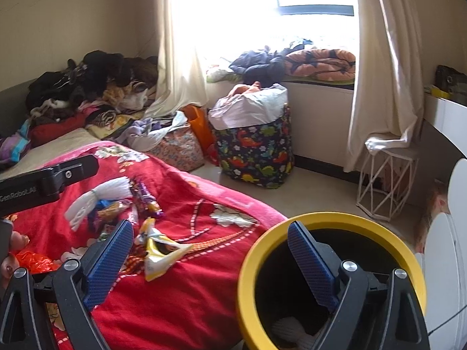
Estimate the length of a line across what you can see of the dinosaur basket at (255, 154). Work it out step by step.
Physical size ≈ 50.6 cm
Opposite edges: (218, 159), (291, 144)
Size in pixels = sqrt((291 - 218)^2 + (159 - 144)^2) = 75 px
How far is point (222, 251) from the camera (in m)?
0.279
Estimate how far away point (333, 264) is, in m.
0.072
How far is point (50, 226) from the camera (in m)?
0.289
